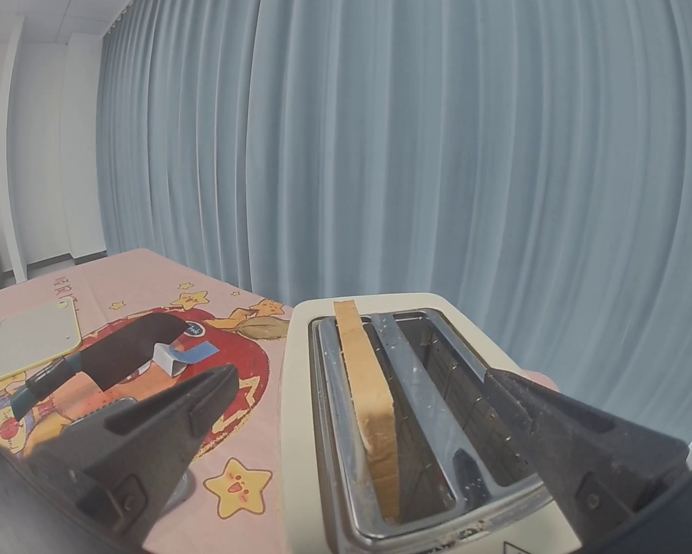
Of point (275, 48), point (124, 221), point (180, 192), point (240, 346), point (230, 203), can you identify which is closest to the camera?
point (240, 346)

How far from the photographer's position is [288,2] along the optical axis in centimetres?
73.8

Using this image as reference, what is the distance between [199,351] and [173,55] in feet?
6.17

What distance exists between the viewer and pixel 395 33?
611 mm

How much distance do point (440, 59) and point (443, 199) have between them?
0.44 m

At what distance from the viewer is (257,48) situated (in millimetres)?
828

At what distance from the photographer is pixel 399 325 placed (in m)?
0.18

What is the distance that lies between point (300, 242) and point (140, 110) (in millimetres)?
1811

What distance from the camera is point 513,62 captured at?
1.606 feet

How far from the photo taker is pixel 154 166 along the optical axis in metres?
1.55

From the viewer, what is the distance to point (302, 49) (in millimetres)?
778

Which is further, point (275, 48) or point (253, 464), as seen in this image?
point (275, 48)

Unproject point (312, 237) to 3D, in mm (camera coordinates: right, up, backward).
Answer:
(-138, 161, -1083)

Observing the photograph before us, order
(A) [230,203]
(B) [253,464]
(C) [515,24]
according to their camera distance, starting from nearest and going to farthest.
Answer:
(B) [253,464], (C) [515,24], (A) [230,203]

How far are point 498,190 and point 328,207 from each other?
1.884 ft

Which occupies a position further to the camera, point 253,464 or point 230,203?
point 230,203

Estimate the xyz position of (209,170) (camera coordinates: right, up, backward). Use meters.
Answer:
(-0.726, 0.538, -1.230)

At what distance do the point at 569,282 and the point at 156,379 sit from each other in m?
0.99

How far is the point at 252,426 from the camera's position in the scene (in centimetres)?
26.2

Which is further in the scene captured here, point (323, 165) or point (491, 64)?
point (323, 165)

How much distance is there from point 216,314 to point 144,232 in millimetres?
2087

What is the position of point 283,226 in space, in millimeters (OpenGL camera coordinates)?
(-264, 209, -1083)

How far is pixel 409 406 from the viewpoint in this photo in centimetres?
11.2
